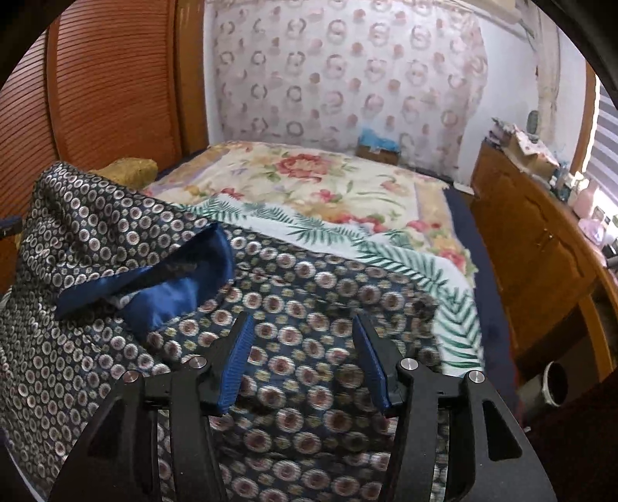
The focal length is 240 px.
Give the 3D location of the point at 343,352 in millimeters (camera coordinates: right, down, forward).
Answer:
(29, 68, 157)

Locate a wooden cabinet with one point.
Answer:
(533,247)

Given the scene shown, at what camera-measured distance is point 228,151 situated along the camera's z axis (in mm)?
1186

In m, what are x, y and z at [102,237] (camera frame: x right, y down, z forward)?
(-0.240, -0.022, 0.210)

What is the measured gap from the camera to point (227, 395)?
66mm

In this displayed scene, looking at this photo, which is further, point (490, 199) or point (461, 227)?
point (490, 199)

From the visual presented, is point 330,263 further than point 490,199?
No

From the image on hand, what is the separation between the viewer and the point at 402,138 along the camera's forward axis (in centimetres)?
161.6

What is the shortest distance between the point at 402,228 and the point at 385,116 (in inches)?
51.83

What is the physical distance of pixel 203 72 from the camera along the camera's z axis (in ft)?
5.109

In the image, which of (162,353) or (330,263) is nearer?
(162,353)

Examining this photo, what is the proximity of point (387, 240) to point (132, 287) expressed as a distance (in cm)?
55.9

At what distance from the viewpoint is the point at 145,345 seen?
0.510 ft

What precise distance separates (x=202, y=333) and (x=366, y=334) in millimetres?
123

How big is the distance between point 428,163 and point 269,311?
1.991 meters

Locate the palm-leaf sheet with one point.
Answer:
[433, 267]

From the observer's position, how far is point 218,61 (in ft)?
4.913

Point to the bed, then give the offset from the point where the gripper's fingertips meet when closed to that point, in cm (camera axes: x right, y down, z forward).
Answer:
(348, 185), offset (19.5, -33.9, 85.7)

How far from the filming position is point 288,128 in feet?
6.028

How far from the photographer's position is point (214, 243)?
0.195 m
